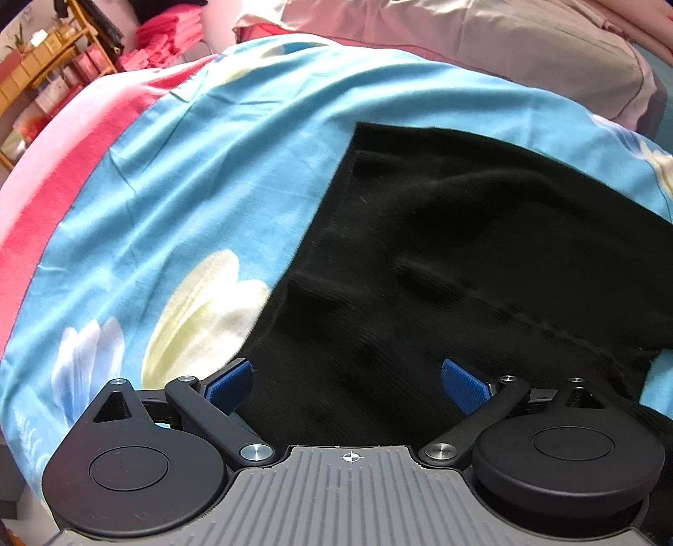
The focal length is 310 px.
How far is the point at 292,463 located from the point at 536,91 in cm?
40.5

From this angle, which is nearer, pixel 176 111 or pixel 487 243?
pixel 487 243

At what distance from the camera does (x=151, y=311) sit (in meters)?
0.226

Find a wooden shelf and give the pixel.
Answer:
(62, 52)

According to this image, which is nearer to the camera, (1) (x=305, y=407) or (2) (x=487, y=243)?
(1) (x=305, y=407)

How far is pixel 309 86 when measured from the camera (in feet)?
0.983

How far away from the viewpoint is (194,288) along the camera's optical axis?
231 mm

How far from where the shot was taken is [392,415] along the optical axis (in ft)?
0.544

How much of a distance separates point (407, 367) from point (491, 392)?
0.247ft

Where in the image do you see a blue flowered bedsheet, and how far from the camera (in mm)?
(202, 177), 261 mm

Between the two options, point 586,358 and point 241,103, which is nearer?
point 586,358

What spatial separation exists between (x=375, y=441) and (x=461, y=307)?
10.2 centimetres

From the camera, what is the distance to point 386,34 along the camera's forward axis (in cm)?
57.5

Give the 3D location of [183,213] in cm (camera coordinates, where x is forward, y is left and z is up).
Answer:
(25.7, 15.2, 6.7)

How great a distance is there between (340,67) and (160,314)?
1.064ft

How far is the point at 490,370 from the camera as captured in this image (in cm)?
17.3

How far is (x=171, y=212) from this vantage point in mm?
257

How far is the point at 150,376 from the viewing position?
0.661 feet

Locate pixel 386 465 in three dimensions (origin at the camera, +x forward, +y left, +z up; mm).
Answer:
(61, -9, -40)
